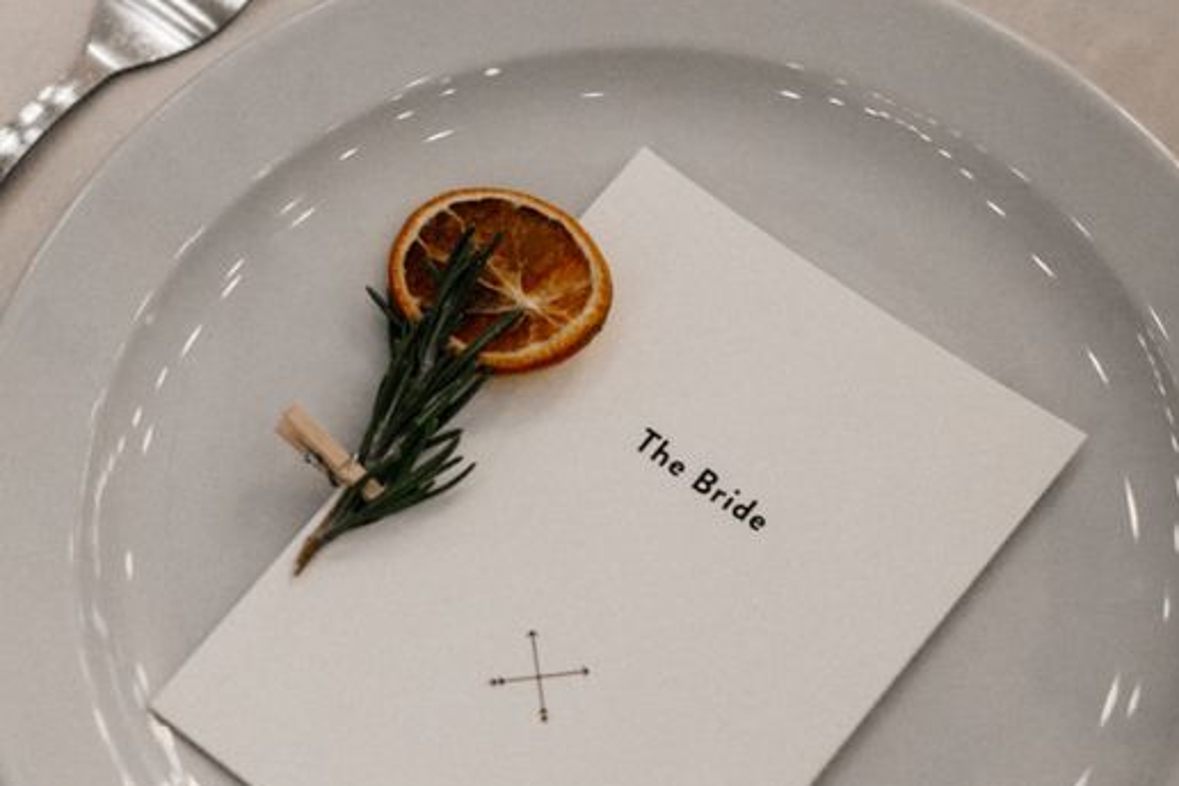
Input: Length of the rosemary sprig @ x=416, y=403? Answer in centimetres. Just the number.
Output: 7.5
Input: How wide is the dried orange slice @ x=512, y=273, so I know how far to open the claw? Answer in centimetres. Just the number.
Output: 4.4
